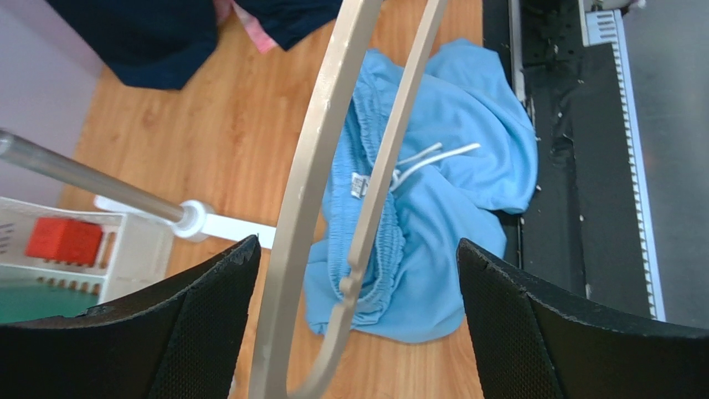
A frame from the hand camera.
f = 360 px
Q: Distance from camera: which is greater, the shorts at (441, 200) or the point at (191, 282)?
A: shorts at (441, 200)
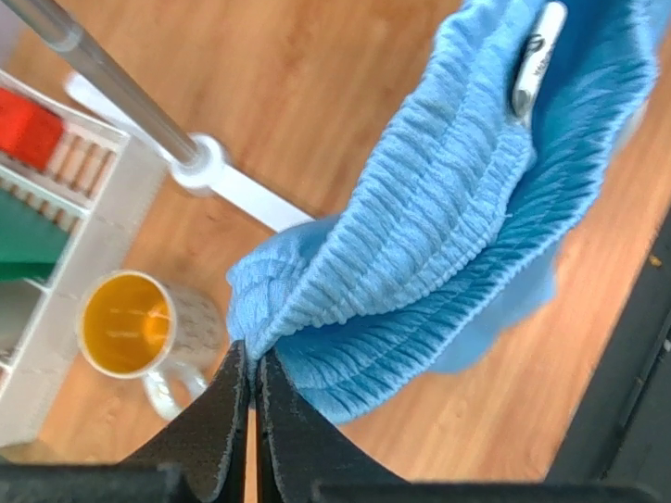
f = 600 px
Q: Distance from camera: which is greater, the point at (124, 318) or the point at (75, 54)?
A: point at (124, 318)
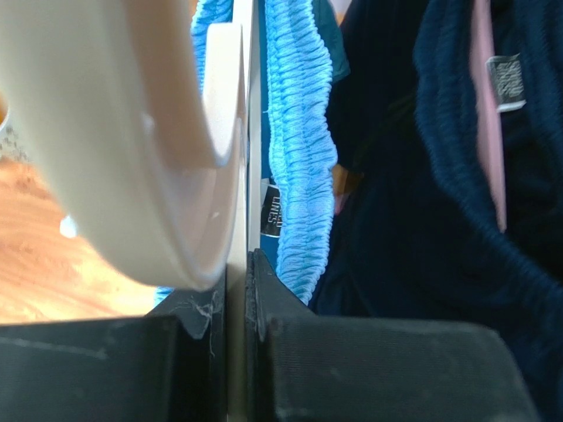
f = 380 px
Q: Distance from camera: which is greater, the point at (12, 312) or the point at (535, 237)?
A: point at (12, 312)
